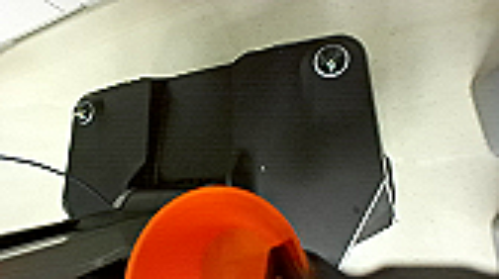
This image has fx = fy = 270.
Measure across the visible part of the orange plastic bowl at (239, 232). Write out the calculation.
Physical size ≈ 7.6 cm
Edge pixels: (144, 232), (292, 232)
Size in pixels = 292 - 144 = 148 px
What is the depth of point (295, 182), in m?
0.415
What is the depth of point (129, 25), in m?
0.964
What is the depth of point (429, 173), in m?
0.605
